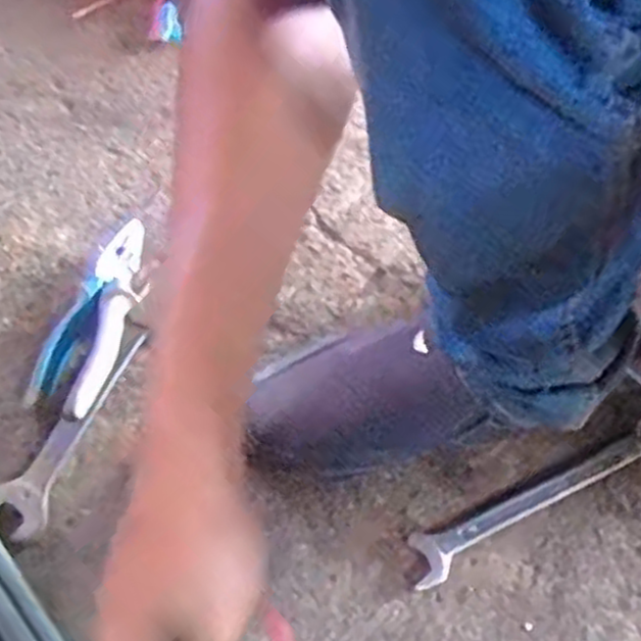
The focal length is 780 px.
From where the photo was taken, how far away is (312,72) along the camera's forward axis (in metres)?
0.352

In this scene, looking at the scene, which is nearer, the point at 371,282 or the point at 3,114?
the point at 371,282

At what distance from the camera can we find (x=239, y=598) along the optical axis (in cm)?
29.6

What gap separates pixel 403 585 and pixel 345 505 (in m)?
0.061

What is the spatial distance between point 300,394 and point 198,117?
0.229m

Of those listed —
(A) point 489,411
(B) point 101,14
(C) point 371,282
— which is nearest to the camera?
(A) point 489,411

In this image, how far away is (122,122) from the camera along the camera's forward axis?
706 millimetres

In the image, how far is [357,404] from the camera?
51.0 cm

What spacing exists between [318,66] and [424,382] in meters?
0.227

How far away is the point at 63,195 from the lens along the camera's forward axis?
25.68 inches

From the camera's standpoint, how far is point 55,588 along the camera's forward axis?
0.463 m

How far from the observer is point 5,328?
0.570m

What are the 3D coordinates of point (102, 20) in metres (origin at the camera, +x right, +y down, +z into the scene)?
(-0.225, -0.310, 0.790)

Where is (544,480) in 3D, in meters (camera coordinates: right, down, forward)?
(0.150, 0.108, 0.541)

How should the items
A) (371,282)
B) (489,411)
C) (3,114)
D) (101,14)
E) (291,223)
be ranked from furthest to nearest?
(101,14) > (3,114) > (371,282) > (489,411) > (291,223)

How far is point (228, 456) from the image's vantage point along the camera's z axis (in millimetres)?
309

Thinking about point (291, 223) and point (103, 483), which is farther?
point (103, 483)

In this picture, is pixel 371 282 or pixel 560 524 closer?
pixel 560 524

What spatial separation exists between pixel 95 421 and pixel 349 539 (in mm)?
190

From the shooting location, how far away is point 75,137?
27.34 inches

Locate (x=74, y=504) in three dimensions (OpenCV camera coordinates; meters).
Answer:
(-0.160, 0.120, 0.495)

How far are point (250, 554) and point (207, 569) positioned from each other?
1.8 centimetres

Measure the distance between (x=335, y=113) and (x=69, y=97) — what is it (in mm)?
455
